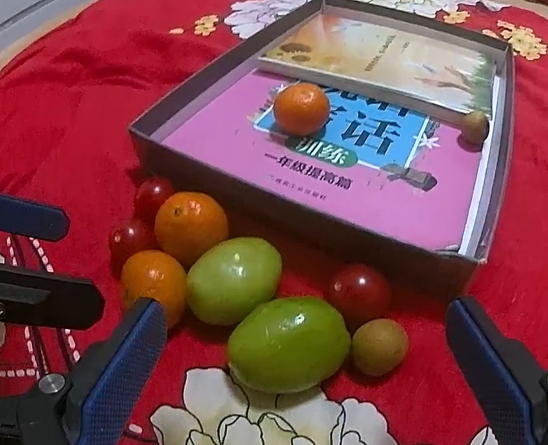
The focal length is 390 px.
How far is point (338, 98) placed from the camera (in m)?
0.297

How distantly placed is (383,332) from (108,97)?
0.320 m

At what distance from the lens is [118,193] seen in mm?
246

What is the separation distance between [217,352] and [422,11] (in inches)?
17.83

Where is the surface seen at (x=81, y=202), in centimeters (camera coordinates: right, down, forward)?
(-13.3, -1.2, 24.3)

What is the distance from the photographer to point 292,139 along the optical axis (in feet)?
0.877

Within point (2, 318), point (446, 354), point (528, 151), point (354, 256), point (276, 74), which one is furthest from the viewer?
point (276, 74)

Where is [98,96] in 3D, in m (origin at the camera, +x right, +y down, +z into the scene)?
(-0.174, -0.119, 0.336)

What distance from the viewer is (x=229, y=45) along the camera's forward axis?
359mm

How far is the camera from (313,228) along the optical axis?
0.196 metres

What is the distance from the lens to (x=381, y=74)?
304mm

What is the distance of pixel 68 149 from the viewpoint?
0.275 metres

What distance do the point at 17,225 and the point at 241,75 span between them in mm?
229

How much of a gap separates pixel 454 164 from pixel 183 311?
0.648ft

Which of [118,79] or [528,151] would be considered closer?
[528,151]

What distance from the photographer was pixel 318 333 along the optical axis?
0.159 m

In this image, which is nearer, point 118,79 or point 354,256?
point 354,256

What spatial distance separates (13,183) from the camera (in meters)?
0.269

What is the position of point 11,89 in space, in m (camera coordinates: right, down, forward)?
(-0.294, -0.138, 0.337)

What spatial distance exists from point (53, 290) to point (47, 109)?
0.286 meters

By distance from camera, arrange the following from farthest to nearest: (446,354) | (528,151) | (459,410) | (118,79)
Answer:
(118,79), (528,151), (446,354), (459,410)

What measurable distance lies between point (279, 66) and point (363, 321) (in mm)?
236

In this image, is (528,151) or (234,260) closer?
(234,260)
